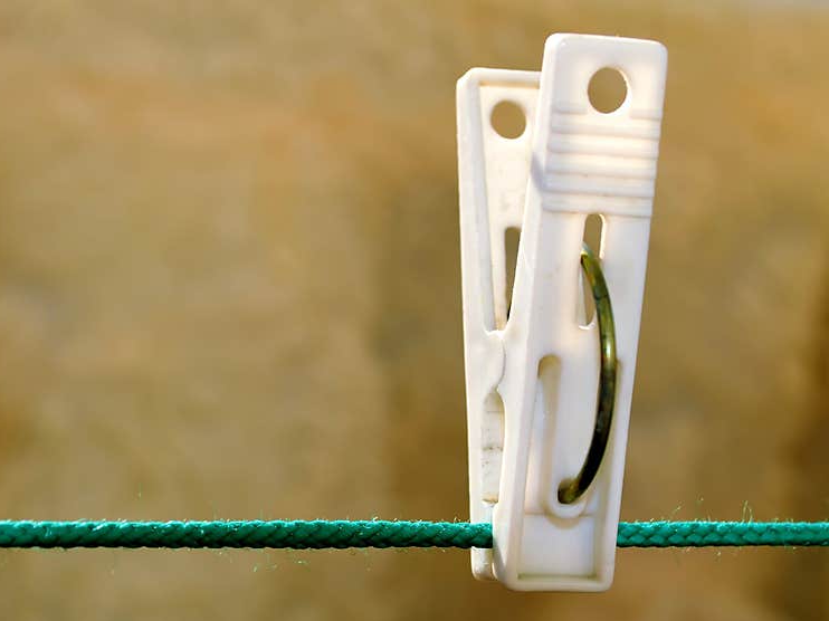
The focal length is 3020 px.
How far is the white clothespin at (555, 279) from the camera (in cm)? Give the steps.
Edges: (562, 34), (562, 590)
Physical size ≈ 7.5 cm
Size in the image = 590 − 34 = 556 px
Depth = focal length × physical size ÷ size in the image = 3020 × 7.5 ÷ 556 = 40.7 cm
